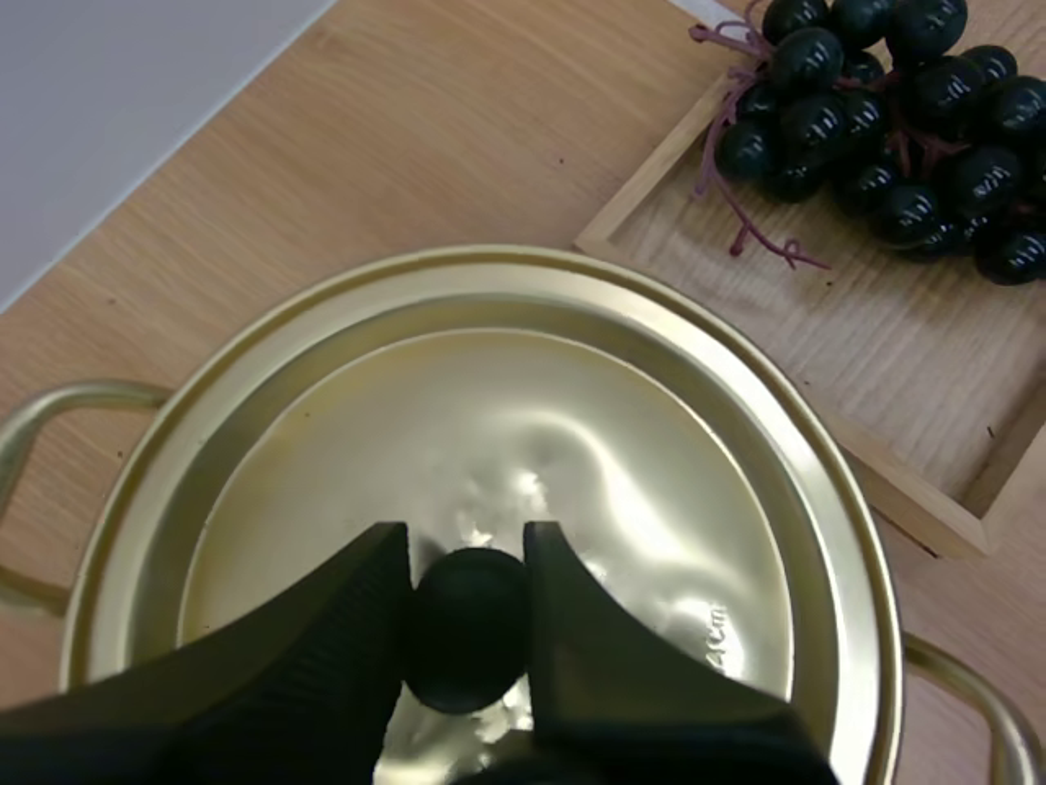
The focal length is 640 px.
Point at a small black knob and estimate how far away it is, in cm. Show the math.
Position in the image: (464, 646)
Edges: (466, 548), (466, 713)
Size in the image = 713 - 548 = 165 px
Physical size: about 2.9 cm
Distance = focal length * physical size / size in the image = 640 * 2.9 / 165 = 11.2 cm
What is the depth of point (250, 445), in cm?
14.9
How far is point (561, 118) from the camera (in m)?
0.248
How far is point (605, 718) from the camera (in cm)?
5.4
